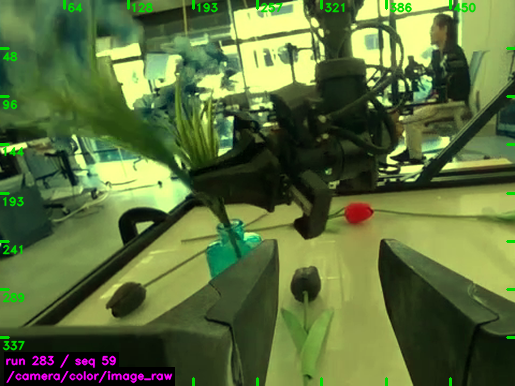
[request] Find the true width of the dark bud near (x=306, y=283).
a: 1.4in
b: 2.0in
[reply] a
